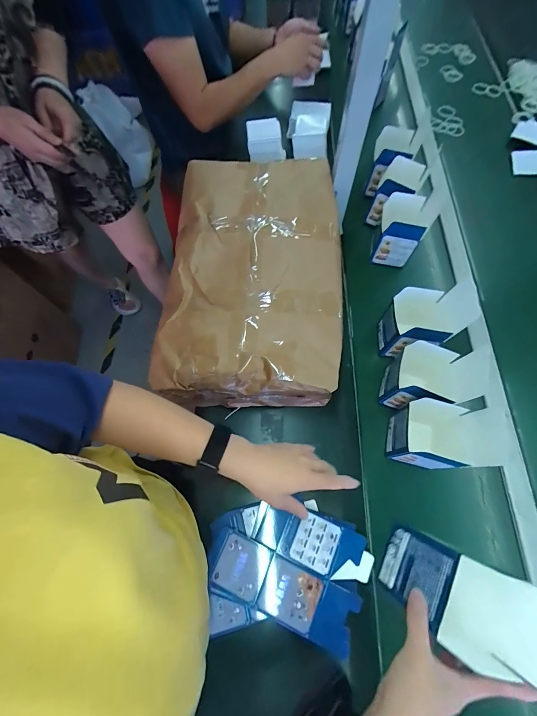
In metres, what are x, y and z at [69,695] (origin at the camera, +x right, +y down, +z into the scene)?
(-0.098, 0.167, 0.153)

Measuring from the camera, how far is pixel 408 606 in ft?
1.08

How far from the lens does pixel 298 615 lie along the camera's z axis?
1.513 ft

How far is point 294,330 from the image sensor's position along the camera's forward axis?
559 millimetres

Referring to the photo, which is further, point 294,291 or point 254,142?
point 254,142

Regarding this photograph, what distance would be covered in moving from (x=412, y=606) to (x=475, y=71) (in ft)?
4.41

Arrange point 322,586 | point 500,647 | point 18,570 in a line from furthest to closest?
point 322,586
point 500,647
point 18,570

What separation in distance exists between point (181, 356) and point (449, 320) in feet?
1.59

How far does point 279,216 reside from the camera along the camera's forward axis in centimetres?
65.0

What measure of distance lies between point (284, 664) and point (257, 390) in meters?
0.43

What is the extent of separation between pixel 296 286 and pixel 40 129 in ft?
1.84

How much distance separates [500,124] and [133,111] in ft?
5.75

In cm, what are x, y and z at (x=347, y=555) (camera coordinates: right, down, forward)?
(12.6, 31.2, 49.0)

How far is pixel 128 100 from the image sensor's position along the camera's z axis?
5.309 feet

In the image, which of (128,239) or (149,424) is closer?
(149,424)

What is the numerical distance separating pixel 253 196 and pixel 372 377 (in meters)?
0.46

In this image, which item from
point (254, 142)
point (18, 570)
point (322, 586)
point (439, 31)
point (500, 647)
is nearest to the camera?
point (18, 570)

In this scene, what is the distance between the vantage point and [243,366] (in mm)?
524

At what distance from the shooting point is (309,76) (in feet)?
2.55

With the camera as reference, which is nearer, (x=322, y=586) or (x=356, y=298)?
(x=322, y=586)

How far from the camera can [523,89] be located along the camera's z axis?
87.0cm

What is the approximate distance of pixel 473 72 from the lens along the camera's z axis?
92.3 cm

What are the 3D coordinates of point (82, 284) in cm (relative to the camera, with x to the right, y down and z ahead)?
(-79.6, -31.4, 132.2)
